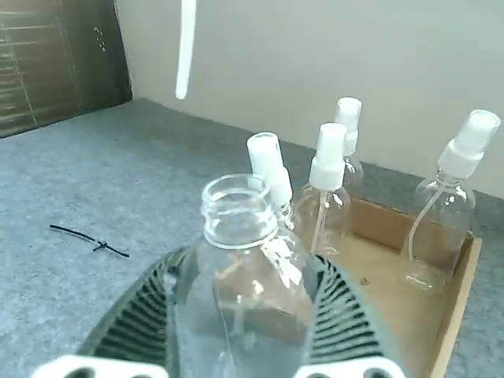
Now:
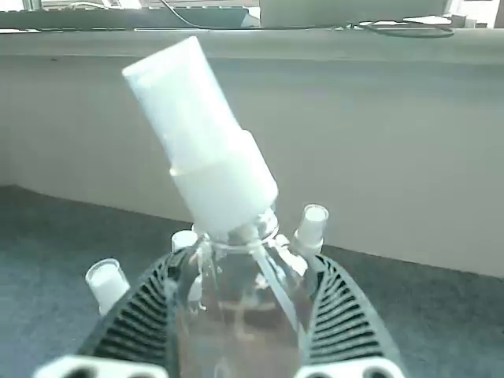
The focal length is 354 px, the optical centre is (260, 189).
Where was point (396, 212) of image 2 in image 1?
out of view
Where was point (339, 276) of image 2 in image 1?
on the gripper
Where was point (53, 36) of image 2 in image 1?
out of view
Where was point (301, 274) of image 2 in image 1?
moved
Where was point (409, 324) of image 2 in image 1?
out of view
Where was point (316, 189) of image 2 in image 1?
[460, 122]
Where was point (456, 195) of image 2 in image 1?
out of view
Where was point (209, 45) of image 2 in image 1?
out of view
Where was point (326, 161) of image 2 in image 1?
[479, 89]
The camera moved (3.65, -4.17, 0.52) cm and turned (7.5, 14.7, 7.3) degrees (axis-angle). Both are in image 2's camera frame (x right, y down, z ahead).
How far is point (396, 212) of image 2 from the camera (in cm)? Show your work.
In image 1: out of view, so can't triangulate
Depth ≈ 42.8 cm
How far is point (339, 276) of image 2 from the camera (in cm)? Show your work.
In image 1: it moves with the camera, so can't triangulate
Depth ≈ 10.5 cm
